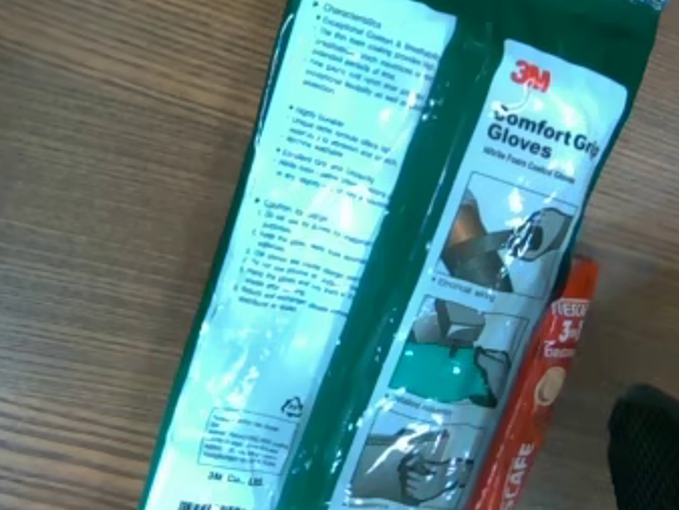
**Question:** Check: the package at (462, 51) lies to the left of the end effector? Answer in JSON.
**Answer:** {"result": false}

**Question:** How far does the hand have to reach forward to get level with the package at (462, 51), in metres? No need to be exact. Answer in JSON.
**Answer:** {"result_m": 0.15}

